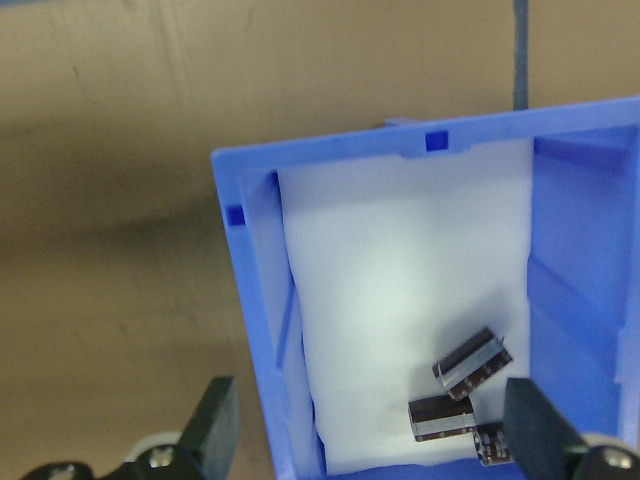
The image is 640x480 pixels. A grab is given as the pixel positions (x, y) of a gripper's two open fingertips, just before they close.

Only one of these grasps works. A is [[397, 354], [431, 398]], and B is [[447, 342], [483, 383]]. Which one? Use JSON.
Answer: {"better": "B", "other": "misses"}

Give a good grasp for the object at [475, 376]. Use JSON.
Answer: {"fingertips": [[461, 329], [479, 390]]}

